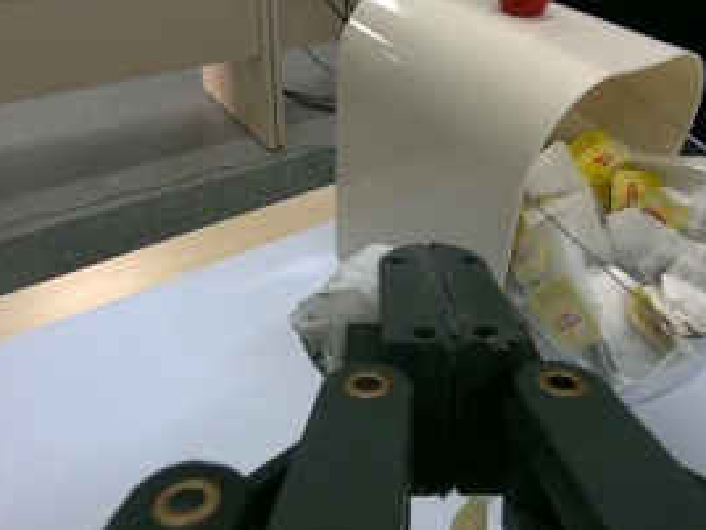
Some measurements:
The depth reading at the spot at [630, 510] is 2 inches.
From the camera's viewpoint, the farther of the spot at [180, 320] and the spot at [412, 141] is the spot at [180, 320].
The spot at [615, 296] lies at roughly 10 inches from the camera.
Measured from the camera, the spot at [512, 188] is 10 inches away.
